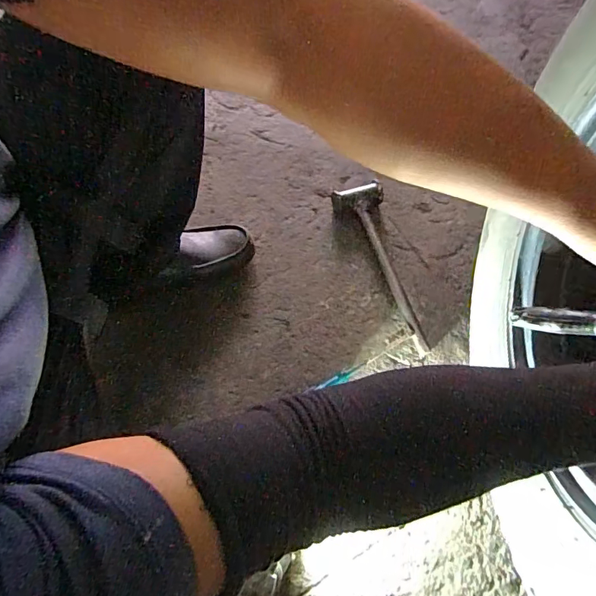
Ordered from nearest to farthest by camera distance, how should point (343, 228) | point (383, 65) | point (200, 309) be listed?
point (383, 65) → point (200, 309) → point (343, 228)

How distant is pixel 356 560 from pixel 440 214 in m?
0.635

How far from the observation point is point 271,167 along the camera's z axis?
945mm

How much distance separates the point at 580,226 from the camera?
289 mm

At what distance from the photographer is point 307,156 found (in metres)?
0.959

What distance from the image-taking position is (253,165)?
94.6cm

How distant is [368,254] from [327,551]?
0.498 meters

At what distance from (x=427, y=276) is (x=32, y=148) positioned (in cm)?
64.7

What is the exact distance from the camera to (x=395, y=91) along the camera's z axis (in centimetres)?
27.0

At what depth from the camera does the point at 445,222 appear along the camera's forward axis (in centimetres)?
87.9

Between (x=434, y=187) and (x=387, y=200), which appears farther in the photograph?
(x=387, y=200)

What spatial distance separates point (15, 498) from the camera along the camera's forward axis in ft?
0.682

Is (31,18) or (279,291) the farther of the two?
(279,291)

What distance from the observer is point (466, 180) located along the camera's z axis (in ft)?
0.985

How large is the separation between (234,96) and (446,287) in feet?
2.142

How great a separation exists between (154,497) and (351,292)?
62.2cm

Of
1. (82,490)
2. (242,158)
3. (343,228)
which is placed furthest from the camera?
(242,158)

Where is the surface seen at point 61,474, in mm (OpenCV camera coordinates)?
(-120, 89, 222)

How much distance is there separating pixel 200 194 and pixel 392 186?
0.393 meters

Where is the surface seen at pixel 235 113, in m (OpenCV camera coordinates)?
(-0.144, -0.423, 1.007)

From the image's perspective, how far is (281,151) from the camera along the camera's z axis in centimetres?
96.4

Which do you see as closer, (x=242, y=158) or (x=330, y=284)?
(x=330, y=284)

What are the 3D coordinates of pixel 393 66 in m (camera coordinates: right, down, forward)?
(0.057, -0.137, 0.260)
